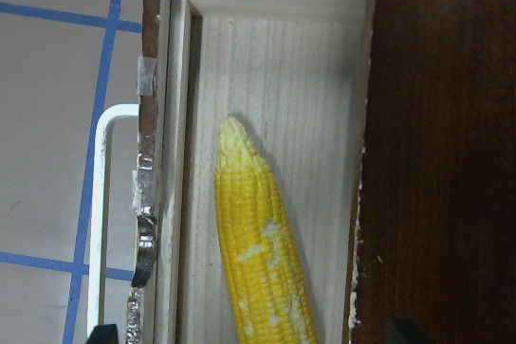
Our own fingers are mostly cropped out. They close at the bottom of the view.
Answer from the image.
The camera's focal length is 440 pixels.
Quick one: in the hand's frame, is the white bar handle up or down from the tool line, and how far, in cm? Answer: Looks like 8.4 cm up.
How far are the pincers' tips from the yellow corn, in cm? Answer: About 10.9 cm from the yellow corn.
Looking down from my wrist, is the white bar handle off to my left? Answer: Yep
